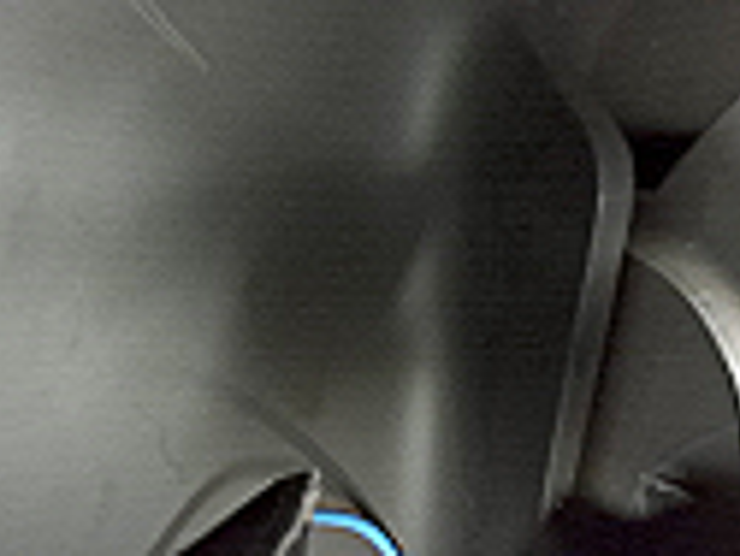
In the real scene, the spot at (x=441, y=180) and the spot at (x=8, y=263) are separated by 113 millimeters, point to point.
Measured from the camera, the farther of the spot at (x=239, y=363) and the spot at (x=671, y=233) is the spot at (x=239, y=363).
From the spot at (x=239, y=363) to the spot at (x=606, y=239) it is 104 millimeters.
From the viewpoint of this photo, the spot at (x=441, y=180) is 152 millimeters away.
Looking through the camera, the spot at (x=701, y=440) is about 118 millimeters away.
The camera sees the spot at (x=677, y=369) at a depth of 122 millimeters.
